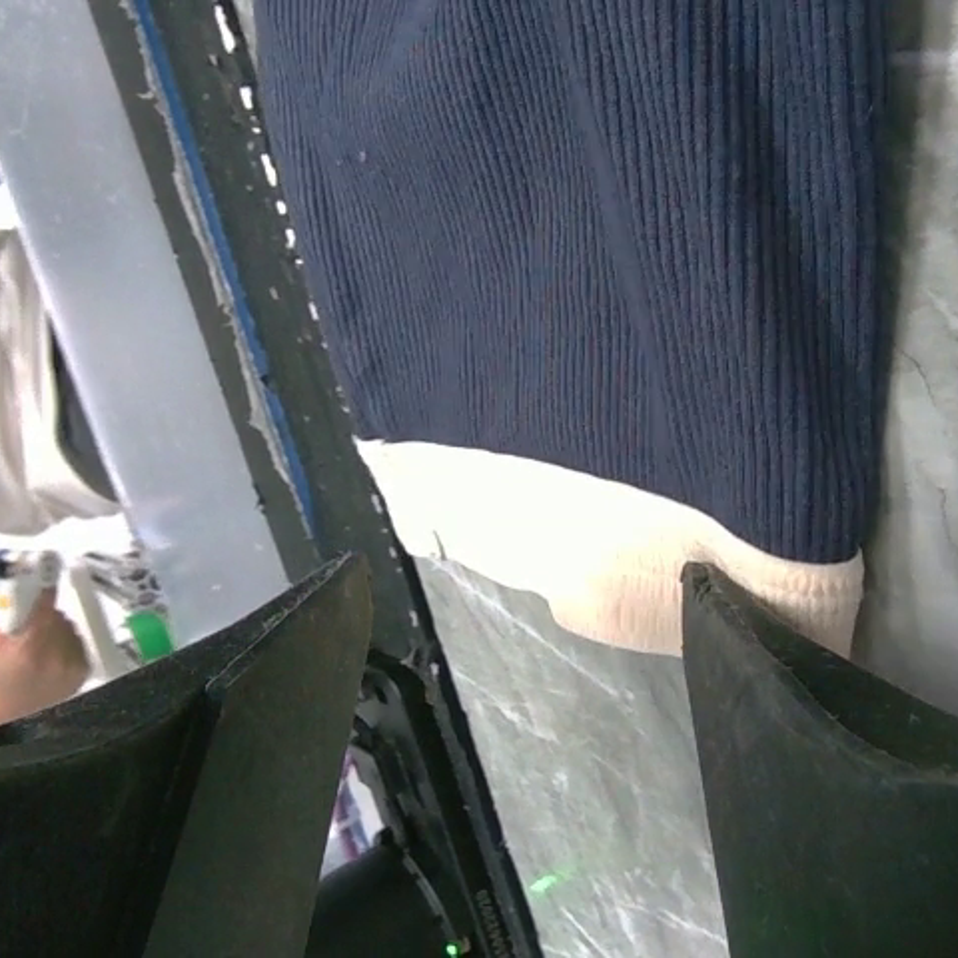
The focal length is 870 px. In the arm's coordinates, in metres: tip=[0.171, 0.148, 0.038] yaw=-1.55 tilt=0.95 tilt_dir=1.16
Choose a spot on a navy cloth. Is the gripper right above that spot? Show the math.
Navy cloth: pixel (581, 168)
Where the gripper would land: (609, 542)
Error right in the picture ≈ -0.010 m
Error up in the picture ≈ 0.064 m
Picture right, in the arm's axes = (cos(yaw), sin(yaw)) = (cos(-1.55), sin(-1.55)) = (0.021, -1.000)
Picture up, in the arm's axes = (-sin(yaw), cos(yaw)) = (1.000, 0.021)
Move = error right × picture right + error up × picture up = -0.010 × (0.021, -1.000) + 0.064 × (1.000, 0.021) = (0.064, 0.011) m
Goal = tip + move = (0.171, 0.148) + (0.064, 0.011) = (0.235, 0.159) m
Distance to move = √(0.064² + 0.011²) = 0.065 m
Lined up (within 0.02 m)? 0.065 ≥ 0.02, so no
